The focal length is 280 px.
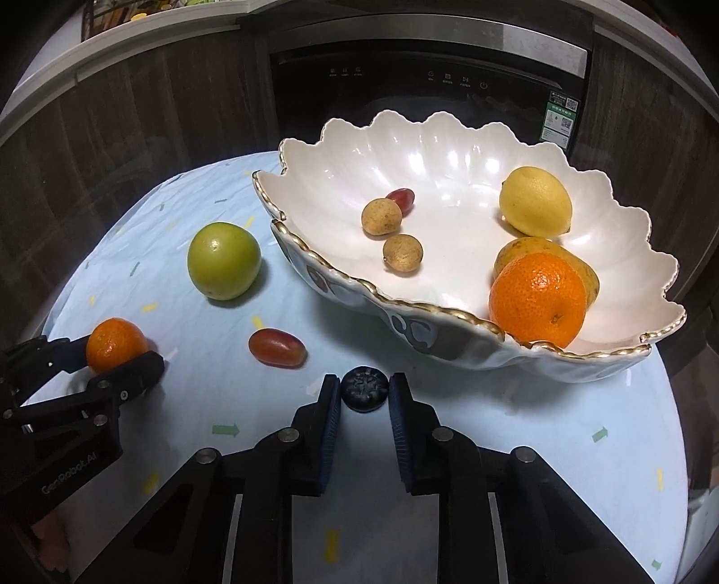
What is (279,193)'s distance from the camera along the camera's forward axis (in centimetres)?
13.8

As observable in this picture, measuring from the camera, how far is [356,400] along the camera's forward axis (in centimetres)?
11.6

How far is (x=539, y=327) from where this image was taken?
93 millimetres

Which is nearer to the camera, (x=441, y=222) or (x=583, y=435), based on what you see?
(x=583, y=435)

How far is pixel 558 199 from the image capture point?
15.3cm

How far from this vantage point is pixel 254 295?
0.17 m

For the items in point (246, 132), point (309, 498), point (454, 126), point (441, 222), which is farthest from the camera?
point (246, 132)

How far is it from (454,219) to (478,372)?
12.9cm

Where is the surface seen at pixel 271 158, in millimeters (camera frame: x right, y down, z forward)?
(-122, -201, 316)

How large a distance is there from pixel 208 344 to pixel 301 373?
6.2 cm

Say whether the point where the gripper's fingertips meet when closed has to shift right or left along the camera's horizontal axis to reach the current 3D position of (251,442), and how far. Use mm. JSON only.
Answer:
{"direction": "left", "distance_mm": 53}

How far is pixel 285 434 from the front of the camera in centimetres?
7.8

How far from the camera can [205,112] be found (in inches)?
15.47

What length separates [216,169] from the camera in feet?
1.02

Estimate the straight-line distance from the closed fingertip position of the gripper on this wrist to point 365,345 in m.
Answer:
0.02

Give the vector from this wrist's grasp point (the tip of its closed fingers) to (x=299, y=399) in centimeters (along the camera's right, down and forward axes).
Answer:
(-3.1, 0.7, -0.4)

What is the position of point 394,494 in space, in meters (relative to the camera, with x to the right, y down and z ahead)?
(0.013, 0.077, 0.096)

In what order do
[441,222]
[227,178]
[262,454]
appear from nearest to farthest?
[262,454]
[441,222]
[227,178]

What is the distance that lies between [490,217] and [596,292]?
0.11 meters

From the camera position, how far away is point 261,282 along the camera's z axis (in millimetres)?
174

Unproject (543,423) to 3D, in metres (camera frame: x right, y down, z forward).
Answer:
(0.090, 0.057, 0.108)

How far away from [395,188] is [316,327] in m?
0.15

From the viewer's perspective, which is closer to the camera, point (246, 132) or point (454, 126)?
point (454, 126)

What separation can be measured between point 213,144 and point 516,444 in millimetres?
674

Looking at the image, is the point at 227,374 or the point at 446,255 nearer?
the point at 227,374

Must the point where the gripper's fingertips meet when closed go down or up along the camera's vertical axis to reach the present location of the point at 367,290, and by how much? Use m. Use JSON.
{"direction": "up", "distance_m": 0.042}

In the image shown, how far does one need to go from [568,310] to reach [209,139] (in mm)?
649
